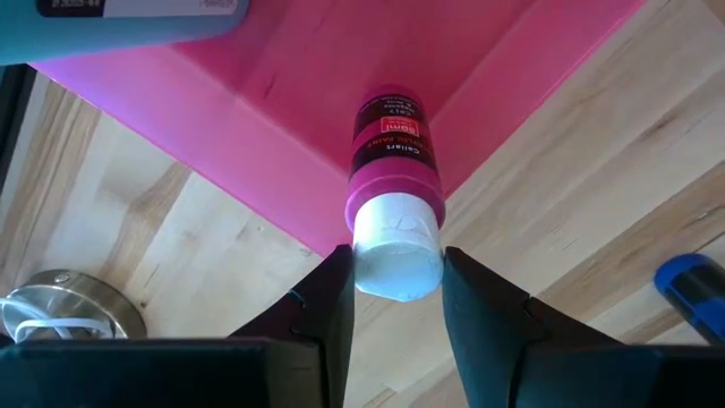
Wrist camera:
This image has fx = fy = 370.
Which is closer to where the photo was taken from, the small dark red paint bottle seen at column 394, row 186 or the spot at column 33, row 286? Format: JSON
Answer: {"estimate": "small dark red paint bottle seen at column 394, row 186"}
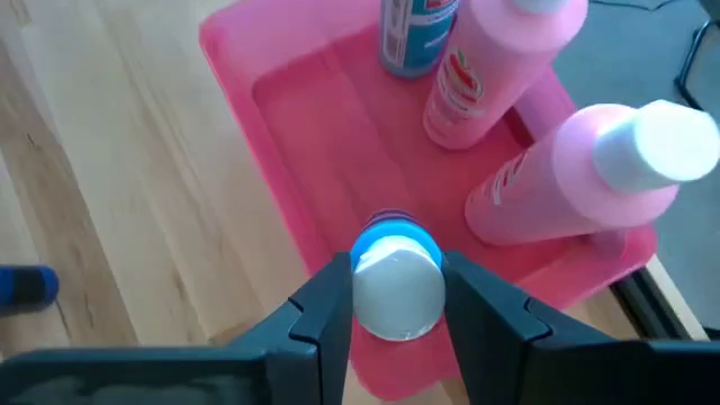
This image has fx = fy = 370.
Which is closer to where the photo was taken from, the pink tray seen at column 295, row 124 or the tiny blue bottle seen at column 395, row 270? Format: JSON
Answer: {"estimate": "tiny blue bottle"}
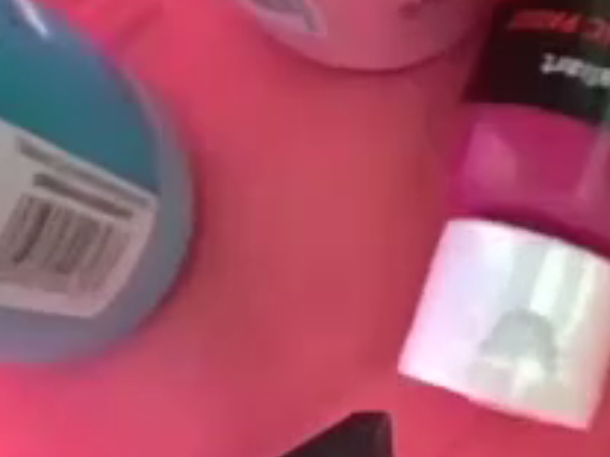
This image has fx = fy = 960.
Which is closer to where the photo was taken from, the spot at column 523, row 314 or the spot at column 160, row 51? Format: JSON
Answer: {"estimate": "spot at column 523, row 314"}
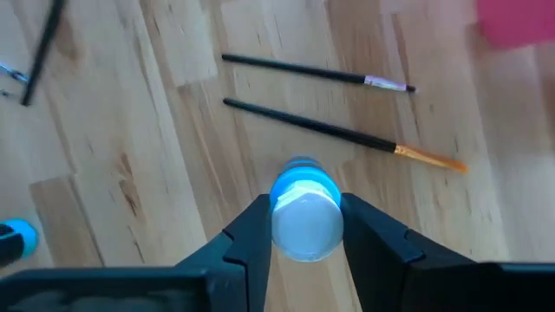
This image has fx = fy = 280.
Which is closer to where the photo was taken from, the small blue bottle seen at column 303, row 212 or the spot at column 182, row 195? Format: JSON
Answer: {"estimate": "small blue bottle seen at column 303, row 212"}
